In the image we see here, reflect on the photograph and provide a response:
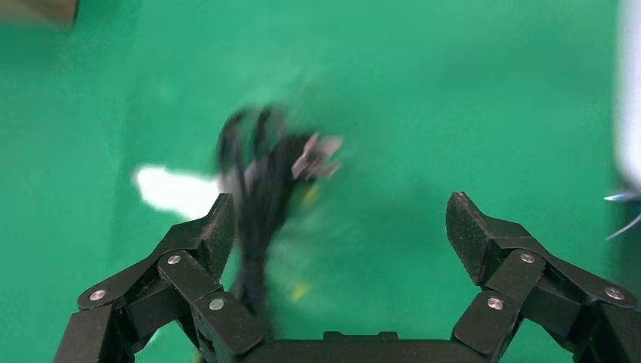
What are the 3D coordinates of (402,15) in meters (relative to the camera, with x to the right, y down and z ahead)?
(0.057, -0.120, 0.230)

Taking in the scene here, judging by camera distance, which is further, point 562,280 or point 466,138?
point 466,138

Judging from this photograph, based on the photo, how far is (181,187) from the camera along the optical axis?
245 millimetres

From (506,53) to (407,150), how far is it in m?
0.09

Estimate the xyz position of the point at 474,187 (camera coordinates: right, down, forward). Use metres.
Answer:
(0.102, 0.002, 0.219)

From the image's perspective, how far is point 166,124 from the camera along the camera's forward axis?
24.9cm

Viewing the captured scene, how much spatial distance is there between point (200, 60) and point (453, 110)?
0.19 meters

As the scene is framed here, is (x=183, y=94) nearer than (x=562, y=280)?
No

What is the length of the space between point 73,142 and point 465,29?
1.006 ft

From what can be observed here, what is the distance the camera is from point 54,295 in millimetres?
254

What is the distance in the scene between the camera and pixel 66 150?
259 millimetres

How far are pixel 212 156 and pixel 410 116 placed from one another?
145mm

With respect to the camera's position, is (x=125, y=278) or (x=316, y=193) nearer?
(x=125, y=278)

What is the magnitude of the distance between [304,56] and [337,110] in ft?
0.15

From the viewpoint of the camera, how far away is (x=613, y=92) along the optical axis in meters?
0.21

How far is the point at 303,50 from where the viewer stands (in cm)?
23.8

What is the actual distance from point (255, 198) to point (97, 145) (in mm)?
138

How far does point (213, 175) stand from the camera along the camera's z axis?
0.24 meters

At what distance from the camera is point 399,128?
22.8cm

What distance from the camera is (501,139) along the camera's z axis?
8.58 inches

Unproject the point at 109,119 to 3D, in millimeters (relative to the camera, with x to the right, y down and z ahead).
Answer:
(-166, -52, 256)
